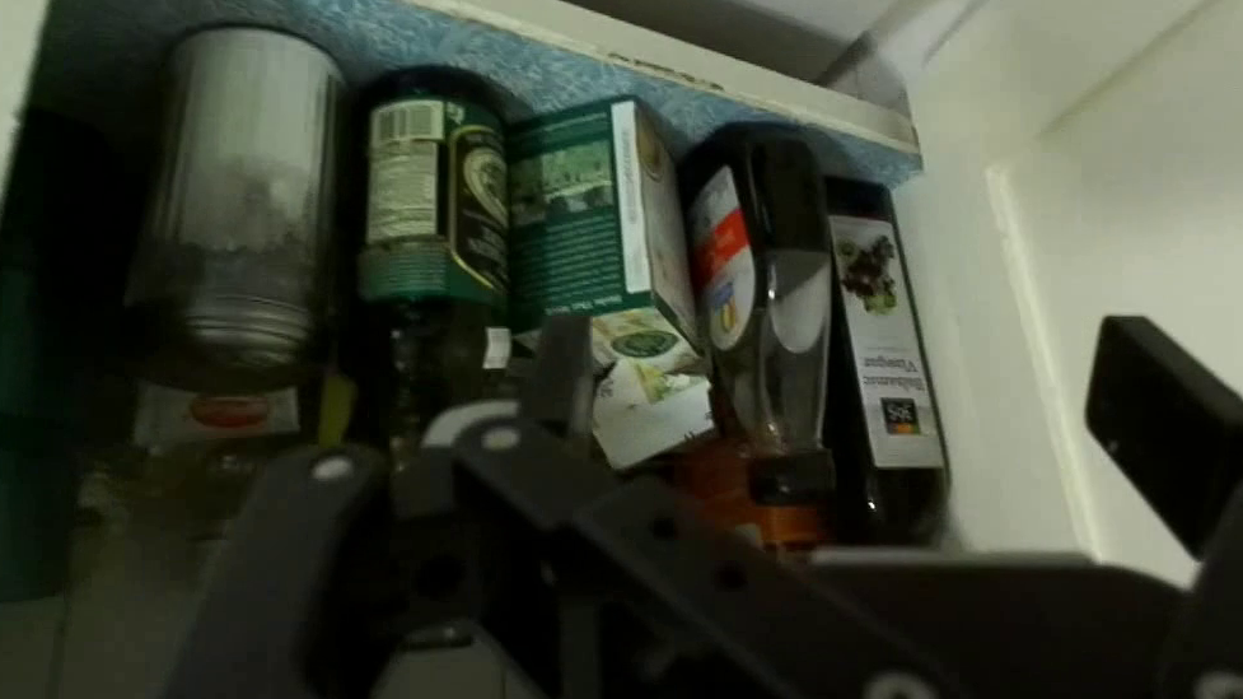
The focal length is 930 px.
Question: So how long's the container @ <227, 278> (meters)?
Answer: 0.144

